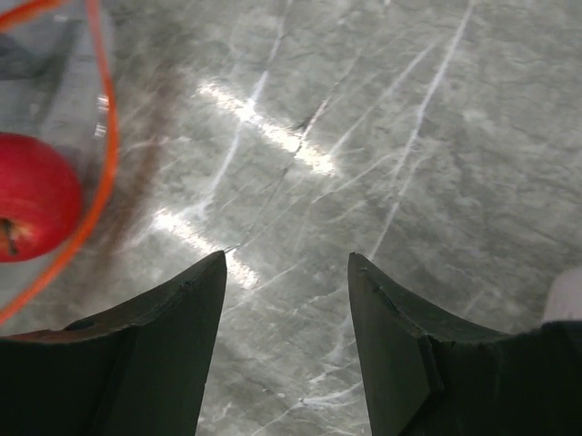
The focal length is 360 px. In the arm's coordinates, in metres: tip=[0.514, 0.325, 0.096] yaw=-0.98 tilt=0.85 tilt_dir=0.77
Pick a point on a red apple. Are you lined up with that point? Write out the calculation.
Red apple: at (41, 200)
Going straight down, the gripper lands at: (314, 240)
Error right in the picture ≈ -0.153 m
Error up in the picture ≈ 0.025 m
Picture right, in the arm's axes = (cos(yaw), sin(yaw)) = (cos(-0.98), sin(-0.98)) = (0.557, -0.830)
Picture up, in the arm's axes = (-sin(yaw), cos(yaw)) = (0.830, 0.557)
Move = error right × picture right + error up × picture up = -0.153 × (0.557, -0.830) + 0.025 × (0.830, 0.557) = (-0.064, 0.141) m
New position = tip + move = (0.514, 0.325) + (-0.064, 0.141) = (0.450, 0.466) m
Distance to move = √((-0.064)² + 0.141²) = 0.155 m
Lined up (within 0.02 m)? 0.155 ≥ 0.02, so no
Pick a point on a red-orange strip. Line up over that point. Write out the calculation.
Red-orange strip: at (31, 290)
Going straight down, the gripper lands at: (314, 240)
Error right in the picture ≈ -0.217 m
Error up in the picture ≈ -0.043 m
Picture right, in the arm's axes = (cos(yaw), sin(yaw)) = (cos(-0.98), sin(-0.98)) = (0.557, -0.830)
Picture up, in the arm's axes = (-sin(yaw), cos(yaw)) = (0.830, 0.557)
Move = error right × picture right + error up × picture up = -0.217 × (0.557, -0.830) + (-0.043) × (0.830, 0.557) = (-0.157, 0.156) m
New position = tip + move = (0.514, 0.325) + (-0.157, 0.156) = (0.357, 0.481) m
Distance to move = √((-0.157)² + 0.156²) = 0.221 m
Already lined up (within 0.02 m)? 0.221 ≥ 0.02, so no
